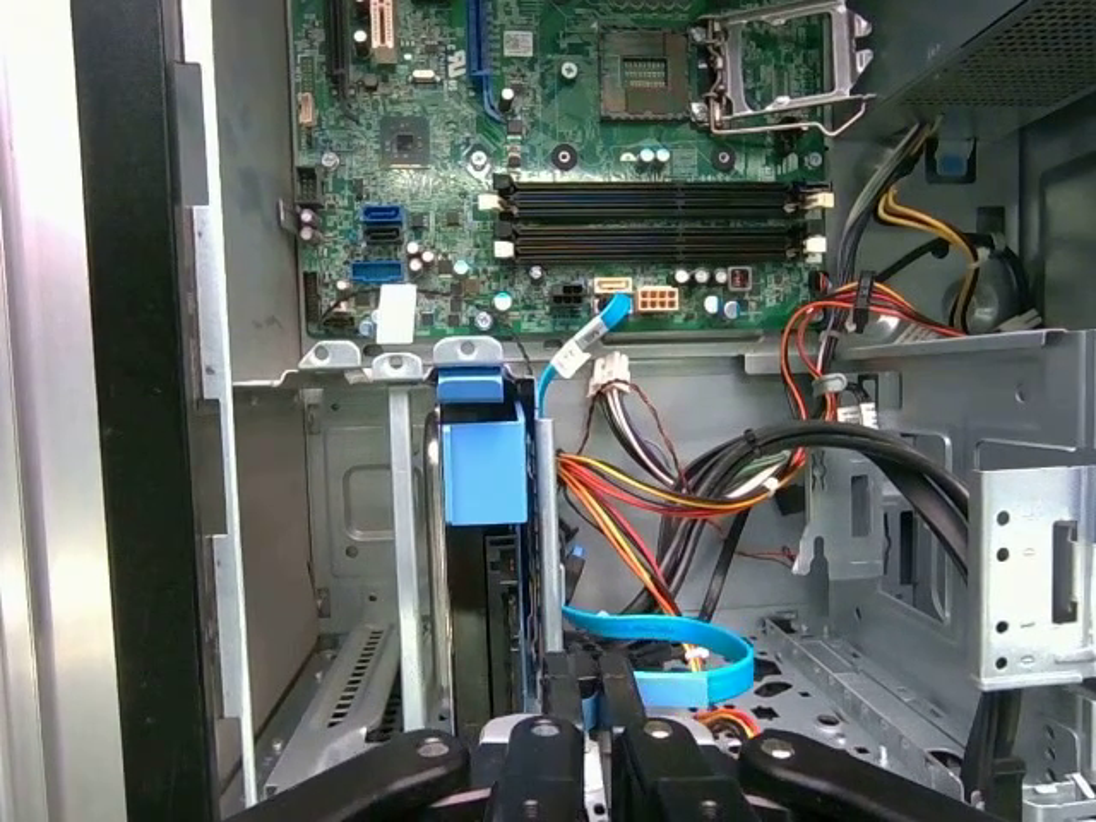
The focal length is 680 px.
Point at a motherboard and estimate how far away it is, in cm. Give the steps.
Position in the image: (511, 158)
Edges: (297, 169), (824, 169)
Size in the image = 824 - 297 = 527 px
Real size ~ 24.1 cm
Distance from the camera = focal length * real size / size in the image = 680 * 24.1 / 527 = 31.1 cm
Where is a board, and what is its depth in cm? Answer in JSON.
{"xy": [401, 141], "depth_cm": 30.1}
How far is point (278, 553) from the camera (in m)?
0.26
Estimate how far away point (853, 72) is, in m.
0.29
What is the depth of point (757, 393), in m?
0.33
